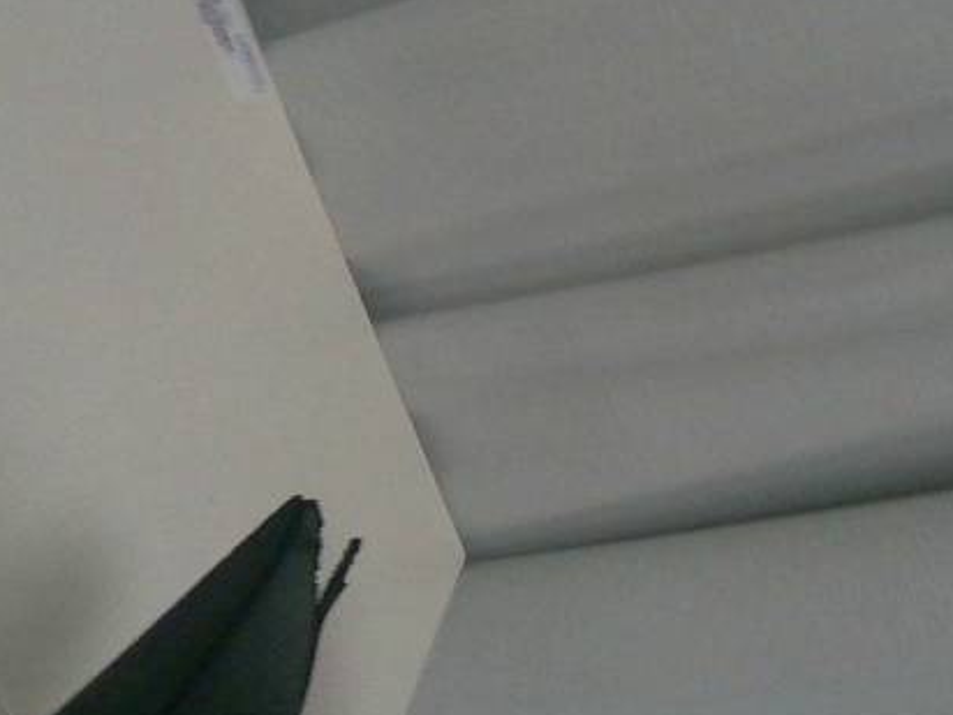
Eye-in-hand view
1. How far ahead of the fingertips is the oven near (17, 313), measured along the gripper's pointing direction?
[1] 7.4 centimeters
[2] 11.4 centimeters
[1]
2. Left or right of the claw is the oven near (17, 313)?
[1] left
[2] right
[1]
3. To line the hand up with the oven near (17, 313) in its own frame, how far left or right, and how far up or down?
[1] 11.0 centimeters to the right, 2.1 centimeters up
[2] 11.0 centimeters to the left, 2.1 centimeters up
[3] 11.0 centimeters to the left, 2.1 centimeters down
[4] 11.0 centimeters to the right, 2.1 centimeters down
[3]
